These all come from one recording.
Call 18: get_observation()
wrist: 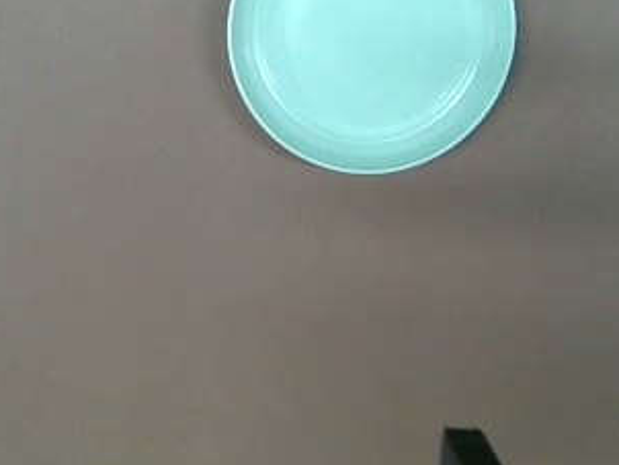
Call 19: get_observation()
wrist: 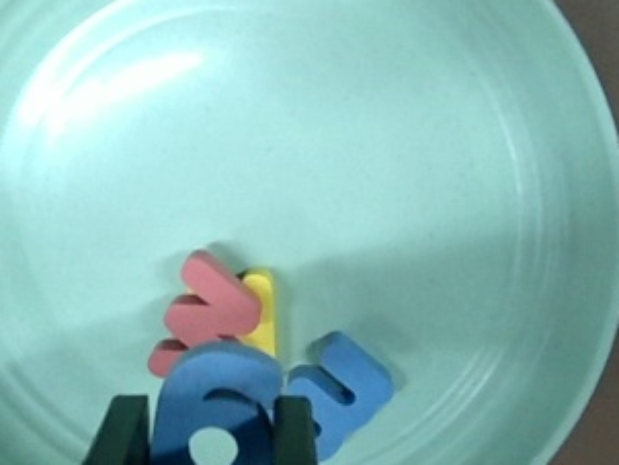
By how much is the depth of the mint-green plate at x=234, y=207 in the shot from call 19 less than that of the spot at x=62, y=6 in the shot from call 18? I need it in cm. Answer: 34.0
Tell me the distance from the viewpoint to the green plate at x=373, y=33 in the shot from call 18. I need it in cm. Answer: 56.9
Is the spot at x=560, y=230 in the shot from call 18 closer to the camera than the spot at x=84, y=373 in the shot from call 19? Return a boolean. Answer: false
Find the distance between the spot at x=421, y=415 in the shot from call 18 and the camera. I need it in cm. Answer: 68.4
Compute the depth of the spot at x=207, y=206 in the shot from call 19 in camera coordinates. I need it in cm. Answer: 22.2
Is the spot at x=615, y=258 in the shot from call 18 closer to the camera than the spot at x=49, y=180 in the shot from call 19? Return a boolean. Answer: false
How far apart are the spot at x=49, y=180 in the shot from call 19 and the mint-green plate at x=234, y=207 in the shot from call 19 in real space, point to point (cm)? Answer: 5.3
